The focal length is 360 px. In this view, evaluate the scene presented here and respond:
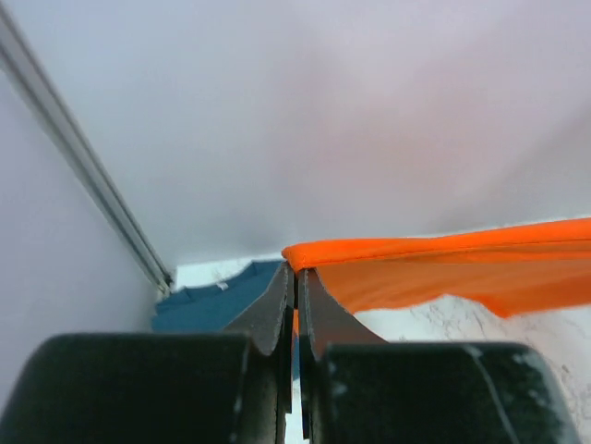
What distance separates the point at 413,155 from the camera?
621mm

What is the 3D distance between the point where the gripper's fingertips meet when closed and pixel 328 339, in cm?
7.7

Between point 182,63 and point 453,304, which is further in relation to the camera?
point 453,304

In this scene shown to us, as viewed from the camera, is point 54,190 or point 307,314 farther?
point 54,190

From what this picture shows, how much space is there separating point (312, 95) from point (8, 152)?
0.371 meters

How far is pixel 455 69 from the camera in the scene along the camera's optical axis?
50.6 cm

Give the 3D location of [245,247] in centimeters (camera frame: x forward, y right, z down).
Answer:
(76.0, -11.6, 5.0)

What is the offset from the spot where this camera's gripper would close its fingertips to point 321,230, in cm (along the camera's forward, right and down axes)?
(60.0, 4.5, -0.3)

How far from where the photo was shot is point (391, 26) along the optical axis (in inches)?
17.68

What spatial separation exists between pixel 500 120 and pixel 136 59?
21.64 inches

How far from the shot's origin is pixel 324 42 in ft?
1.486

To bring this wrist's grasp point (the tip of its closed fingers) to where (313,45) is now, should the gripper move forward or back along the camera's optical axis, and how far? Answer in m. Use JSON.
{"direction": "forward", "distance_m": 0.305}

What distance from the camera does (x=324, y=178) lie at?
0.636 m

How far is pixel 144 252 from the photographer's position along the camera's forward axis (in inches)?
27.63

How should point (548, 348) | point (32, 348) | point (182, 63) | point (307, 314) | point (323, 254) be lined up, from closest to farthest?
1. point (307, 314)
2. point (323, 254)
3. point (32, 348)
4. point (182, 63)
5. point (548, 348)

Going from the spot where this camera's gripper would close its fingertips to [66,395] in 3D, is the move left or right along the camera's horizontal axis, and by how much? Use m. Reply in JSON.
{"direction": "left", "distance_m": 0.019}

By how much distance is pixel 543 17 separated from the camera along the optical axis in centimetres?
46.7

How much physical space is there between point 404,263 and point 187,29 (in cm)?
39.4

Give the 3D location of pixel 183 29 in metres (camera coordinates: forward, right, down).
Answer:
(0.418, -0.137, -0.226)

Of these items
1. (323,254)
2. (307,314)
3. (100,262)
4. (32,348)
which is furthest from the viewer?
(100,262)

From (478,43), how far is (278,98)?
0.280 m

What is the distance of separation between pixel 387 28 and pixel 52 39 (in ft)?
1.297

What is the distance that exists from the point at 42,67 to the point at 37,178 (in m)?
0.133

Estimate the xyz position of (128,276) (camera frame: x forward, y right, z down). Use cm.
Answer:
(65.7, -31.4, 9.6)

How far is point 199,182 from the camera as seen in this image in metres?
0.602

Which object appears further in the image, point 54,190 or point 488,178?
point 488,178

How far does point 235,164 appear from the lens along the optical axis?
0.583 m
